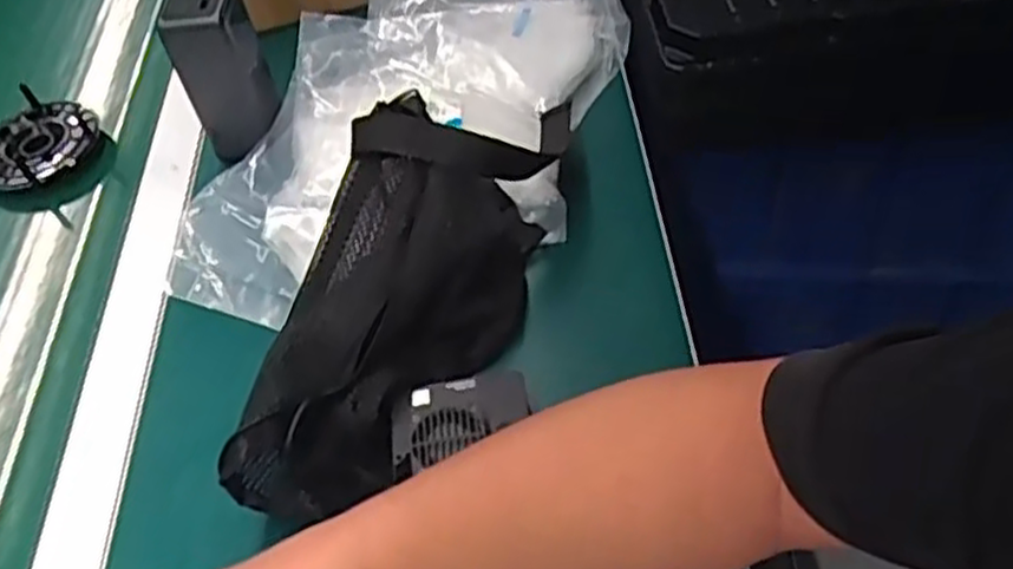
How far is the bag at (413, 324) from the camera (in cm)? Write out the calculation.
Opposite edges: (568, 104), (238, 502)
Actual size ~ 31.9 cm
Apparent size = sqrt((568 - 238)**2 + (502 - 104)**2) = 517 px
Focal length ~ 890 px
Distance = focal length * actual size / apparent size = 890 * 31.9 / 517 = 54.9 cm
